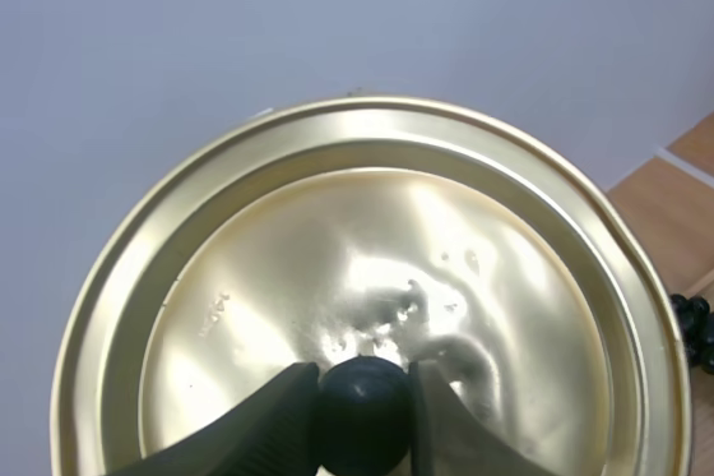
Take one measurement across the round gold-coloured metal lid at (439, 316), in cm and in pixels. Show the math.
Physical size ≈ 16.4 cm
Edges: (89, 277), (679, 343)
Apparent size = √((679 - 89)² + (343 - 277)²) = 594 px
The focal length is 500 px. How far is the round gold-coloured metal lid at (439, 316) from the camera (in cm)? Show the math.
Depth = focal length × physical size / apparent size = 500 × 16.4 / 594 = 13.8 cm
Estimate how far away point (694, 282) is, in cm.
48.8
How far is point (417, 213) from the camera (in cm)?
15.0
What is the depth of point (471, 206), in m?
0.150
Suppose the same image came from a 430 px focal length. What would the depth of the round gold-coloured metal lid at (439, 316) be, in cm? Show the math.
Depth = focal length × physical size / apparent size = 430 × 16.4 / 594 = 11.9 cm
